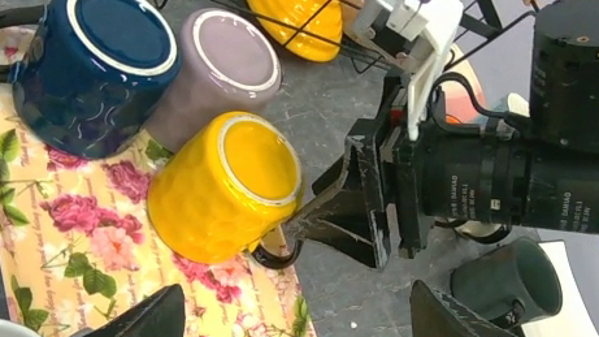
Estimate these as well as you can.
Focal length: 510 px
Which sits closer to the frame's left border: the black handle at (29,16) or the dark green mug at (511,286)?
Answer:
the black handle
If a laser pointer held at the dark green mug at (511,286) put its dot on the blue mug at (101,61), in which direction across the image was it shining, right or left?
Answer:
left
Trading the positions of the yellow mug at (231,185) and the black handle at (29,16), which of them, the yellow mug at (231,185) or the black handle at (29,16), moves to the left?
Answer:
the yellow mug
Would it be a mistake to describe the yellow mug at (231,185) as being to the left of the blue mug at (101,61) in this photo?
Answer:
yes
